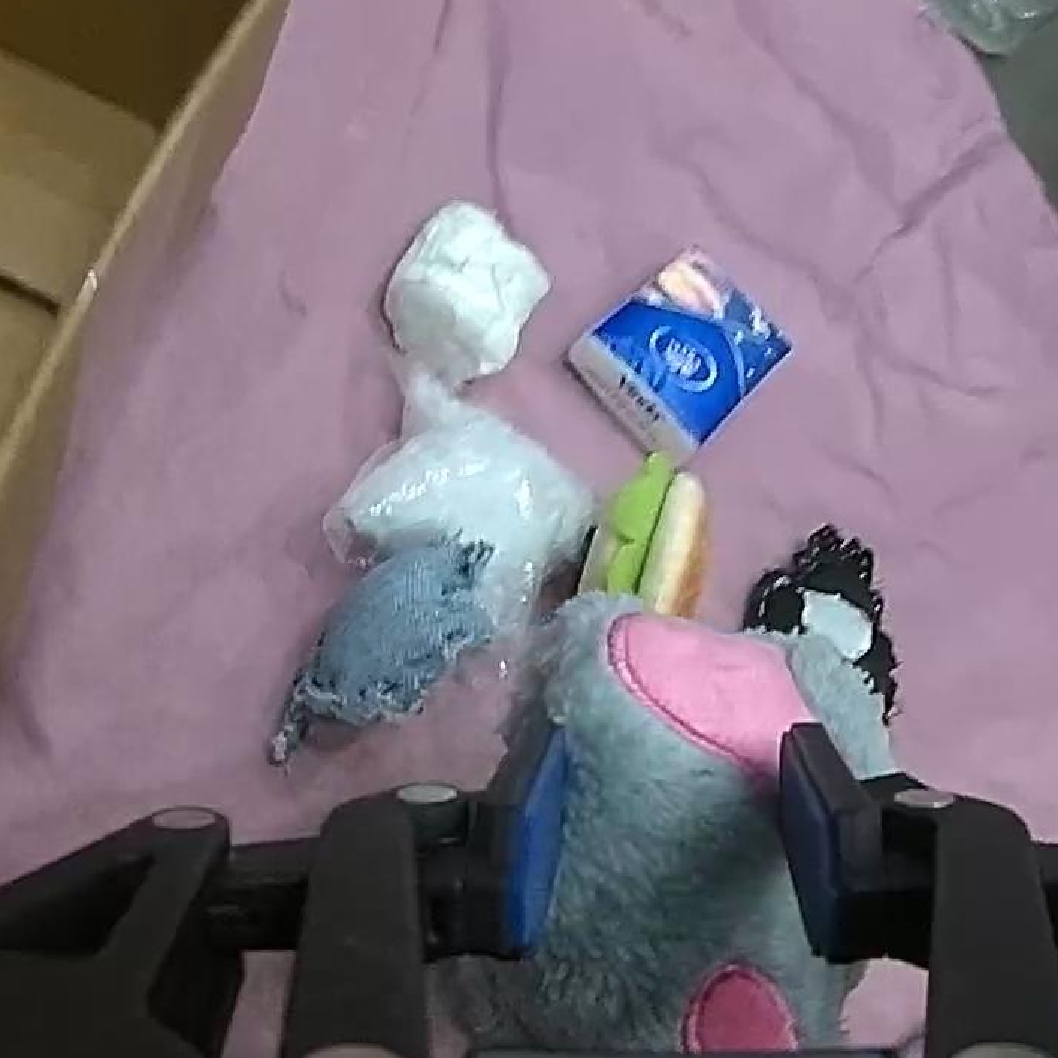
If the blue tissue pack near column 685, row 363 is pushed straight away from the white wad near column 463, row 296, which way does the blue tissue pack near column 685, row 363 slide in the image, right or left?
right
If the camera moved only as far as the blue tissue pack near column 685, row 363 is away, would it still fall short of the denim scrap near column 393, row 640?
no
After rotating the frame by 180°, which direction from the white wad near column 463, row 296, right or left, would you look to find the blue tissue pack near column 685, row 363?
left
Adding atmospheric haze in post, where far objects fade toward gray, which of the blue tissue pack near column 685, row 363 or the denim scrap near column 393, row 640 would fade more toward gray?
the blue tissue pack
